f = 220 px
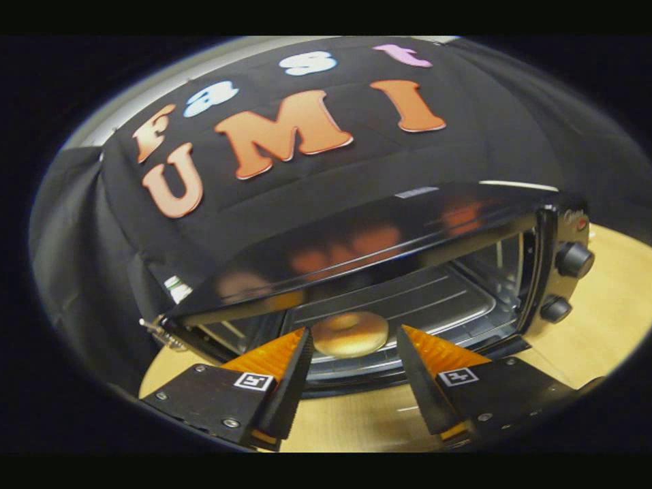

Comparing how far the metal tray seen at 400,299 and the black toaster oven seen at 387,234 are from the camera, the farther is the metal tray.
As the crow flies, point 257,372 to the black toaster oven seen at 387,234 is thirteen centimetres.
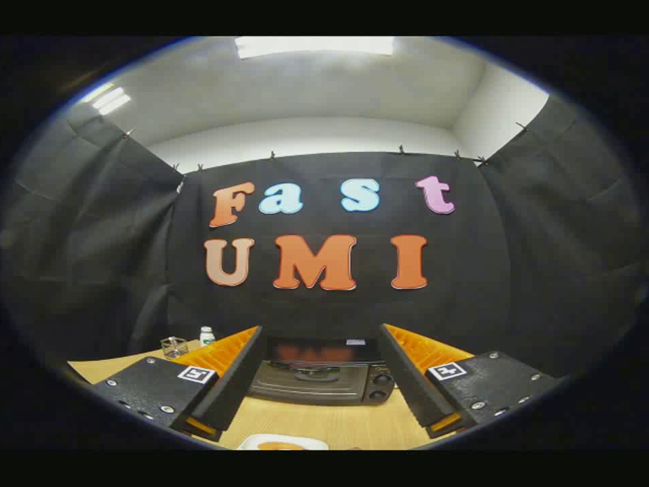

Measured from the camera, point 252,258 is one hundred one centimetres away.
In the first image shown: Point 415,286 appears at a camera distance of twenty-six centimetres.
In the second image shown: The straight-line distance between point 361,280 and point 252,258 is fifty-two centimetres.
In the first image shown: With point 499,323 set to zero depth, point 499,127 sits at thirty-eight centimetres.
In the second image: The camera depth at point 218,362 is nine centimetres.
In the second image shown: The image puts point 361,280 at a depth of ninety-three centimetres.
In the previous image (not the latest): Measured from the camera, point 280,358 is ten centimetres away.
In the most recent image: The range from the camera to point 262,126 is one hundred seventy-nine centimetres.
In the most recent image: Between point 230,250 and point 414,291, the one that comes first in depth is point 414,291.
